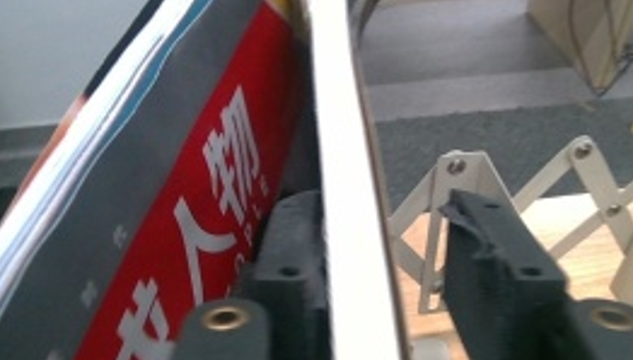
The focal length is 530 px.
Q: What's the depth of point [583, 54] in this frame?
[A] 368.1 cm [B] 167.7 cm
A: [B] 167.7 cm
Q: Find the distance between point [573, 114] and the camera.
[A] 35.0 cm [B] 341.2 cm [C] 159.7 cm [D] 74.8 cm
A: [C] 159.7 cm
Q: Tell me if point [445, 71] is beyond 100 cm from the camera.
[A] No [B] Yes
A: [B] Yes
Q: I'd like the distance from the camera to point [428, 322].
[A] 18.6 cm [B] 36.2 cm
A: [B] 36.2 cm
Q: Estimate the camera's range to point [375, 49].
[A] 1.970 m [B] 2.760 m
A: [A] 1.970 m
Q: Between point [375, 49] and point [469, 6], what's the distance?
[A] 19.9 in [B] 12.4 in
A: [A] 19.9 in
